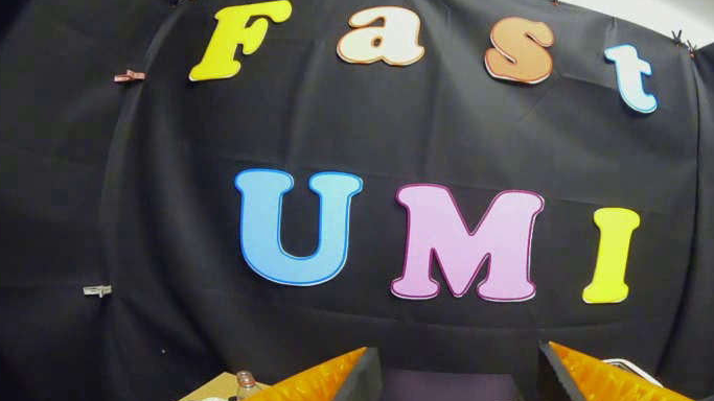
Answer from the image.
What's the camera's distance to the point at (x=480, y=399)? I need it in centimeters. 45.5 cm
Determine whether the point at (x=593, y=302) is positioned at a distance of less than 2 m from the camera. yes
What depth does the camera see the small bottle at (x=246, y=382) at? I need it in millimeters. 462 mm
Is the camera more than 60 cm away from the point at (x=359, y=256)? yes
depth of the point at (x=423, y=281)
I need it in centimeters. 76.2 cm
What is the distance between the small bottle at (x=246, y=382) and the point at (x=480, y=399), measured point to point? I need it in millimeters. 400 mm
